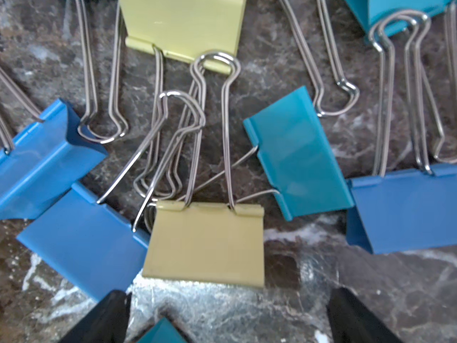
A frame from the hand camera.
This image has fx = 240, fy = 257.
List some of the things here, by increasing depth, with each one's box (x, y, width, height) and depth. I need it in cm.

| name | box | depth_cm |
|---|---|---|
| yellow binder clip | [142, 52, 123, 235] | 10.6 |
| blue binder clip | [243, 86, 111, 135] | 10.6 |
| blue binder clip | [17, 91, 188, 209] | 11.1 |

